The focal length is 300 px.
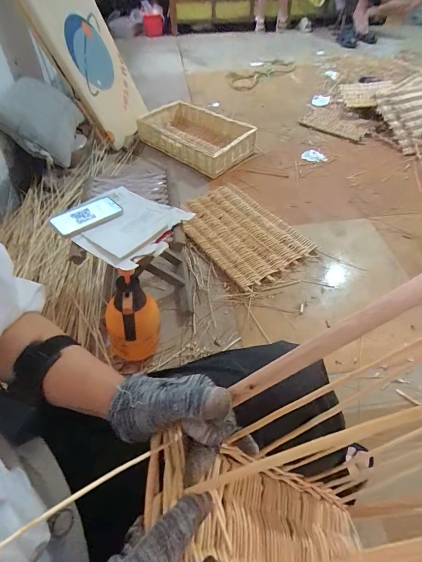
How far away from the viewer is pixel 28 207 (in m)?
1.05

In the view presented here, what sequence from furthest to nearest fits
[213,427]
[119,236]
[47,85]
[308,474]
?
[47,85] → [119,236] → [308,474] → [213,427]

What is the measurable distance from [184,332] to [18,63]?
1244mm

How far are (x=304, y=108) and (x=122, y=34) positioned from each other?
1481 mm

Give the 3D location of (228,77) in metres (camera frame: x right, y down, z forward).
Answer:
(0.100, -1.172, 1.742)

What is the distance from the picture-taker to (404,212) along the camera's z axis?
3.791 feet

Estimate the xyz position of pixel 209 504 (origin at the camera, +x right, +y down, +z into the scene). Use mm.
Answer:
(-1, 168, 228)

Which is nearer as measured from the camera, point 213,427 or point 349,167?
point 213,427

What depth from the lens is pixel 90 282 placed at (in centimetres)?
92.4

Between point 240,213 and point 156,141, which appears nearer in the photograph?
point 240,213

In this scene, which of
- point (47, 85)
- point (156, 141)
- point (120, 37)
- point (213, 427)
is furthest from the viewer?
point (120, 37)

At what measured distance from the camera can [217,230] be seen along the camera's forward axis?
1104 mm

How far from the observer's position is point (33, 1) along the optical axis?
1.02 m

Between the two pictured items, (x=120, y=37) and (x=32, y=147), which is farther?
(x=120, y=37)

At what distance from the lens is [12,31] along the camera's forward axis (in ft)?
3.66

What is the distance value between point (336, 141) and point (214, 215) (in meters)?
0.77

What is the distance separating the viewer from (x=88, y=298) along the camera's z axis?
2.984 feet

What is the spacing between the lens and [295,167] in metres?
1.35

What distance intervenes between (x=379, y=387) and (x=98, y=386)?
722 millimetres

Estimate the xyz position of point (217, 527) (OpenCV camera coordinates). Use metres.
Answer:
(0.006, 0.217, 0.266)

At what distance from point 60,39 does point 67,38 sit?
0.06 meters

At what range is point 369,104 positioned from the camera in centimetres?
144.4

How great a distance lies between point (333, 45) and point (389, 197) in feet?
5.28
